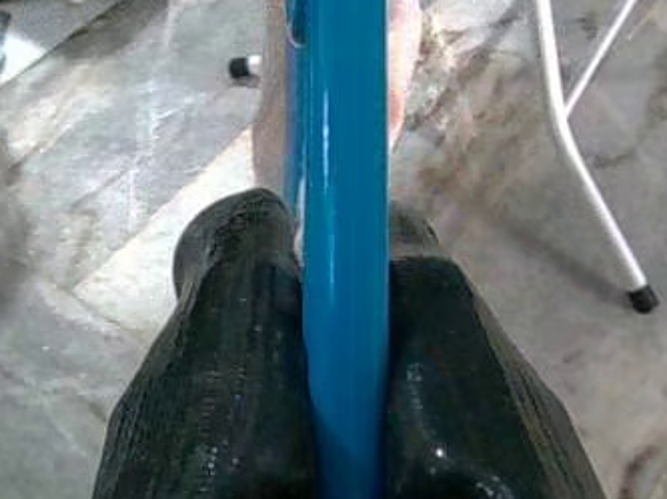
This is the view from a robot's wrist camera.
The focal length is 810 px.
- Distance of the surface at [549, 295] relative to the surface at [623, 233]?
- 0.137 metres
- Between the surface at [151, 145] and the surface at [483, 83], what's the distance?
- 0.462 metres
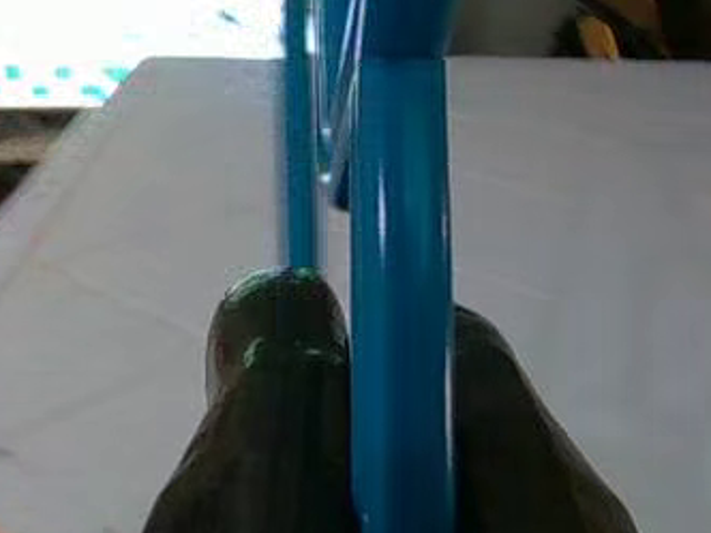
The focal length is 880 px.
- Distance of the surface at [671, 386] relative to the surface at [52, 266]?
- 0.257 metres
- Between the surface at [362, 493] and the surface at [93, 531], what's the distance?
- 0.187 metres
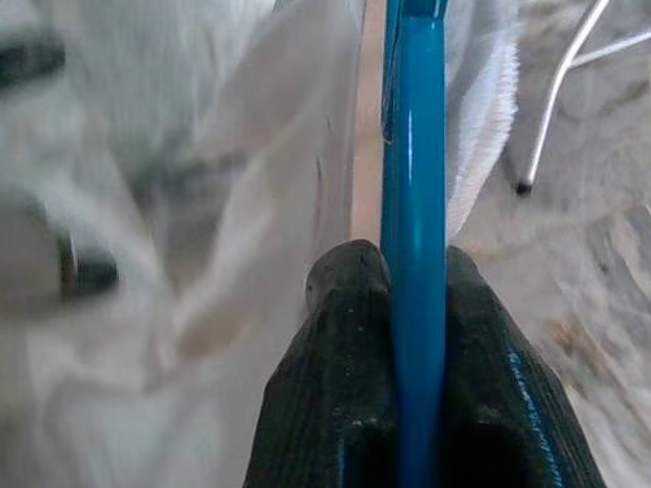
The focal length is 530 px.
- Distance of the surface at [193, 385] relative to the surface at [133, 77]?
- 0.473 metres
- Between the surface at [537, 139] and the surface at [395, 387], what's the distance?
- 0.973 metres
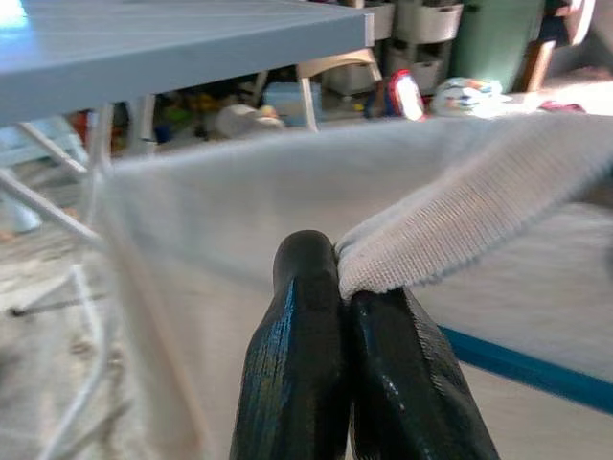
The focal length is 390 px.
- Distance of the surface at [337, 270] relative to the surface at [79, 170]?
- 0.991 metres
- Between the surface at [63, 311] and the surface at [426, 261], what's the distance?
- 1.199 metres
